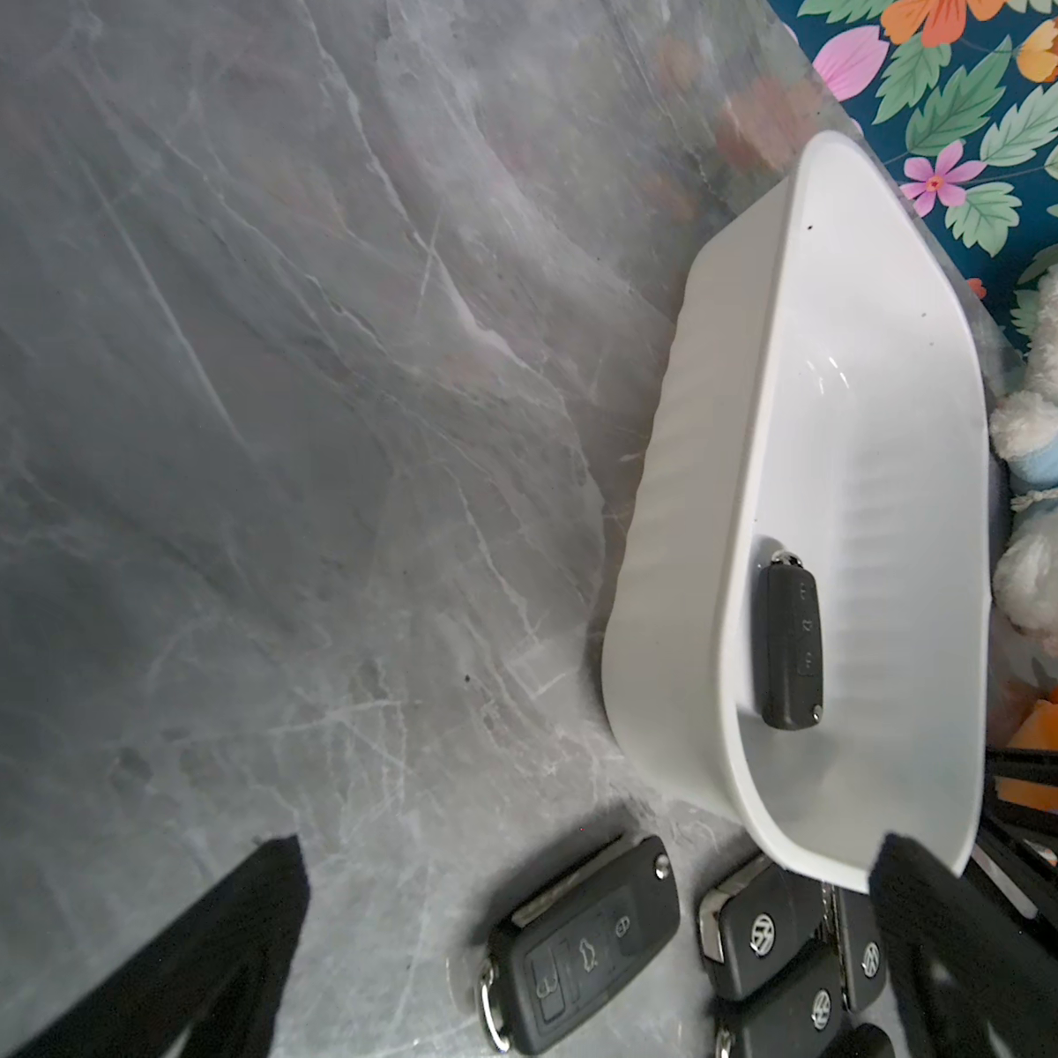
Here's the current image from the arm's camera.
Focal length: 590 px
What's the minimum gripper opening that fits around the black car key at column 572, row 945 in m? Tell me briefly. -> The breadth of the black car key at column 572, row 945 is about 0.036 m.
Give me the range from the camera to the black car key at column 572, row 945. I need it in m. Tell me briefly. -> The depth of the black car key at column 572, row 945 is 0.166 m.
